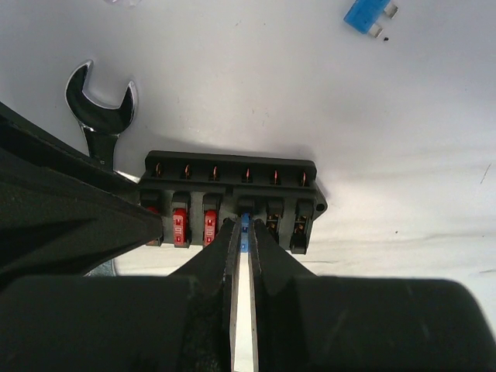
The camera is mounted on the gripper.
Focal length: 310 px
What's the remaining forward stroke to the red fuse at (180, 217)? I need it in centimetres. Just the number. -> 0.5
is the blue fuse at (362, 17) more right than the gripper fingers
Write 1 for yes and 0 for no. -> 1
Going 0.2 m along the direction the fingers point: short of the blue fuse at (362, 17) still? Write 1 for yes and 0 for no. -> 0
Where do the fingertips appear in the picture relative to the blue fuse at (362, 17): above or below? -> below
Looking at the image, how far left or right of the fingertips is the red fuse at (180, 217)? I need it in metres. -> left: 0.030
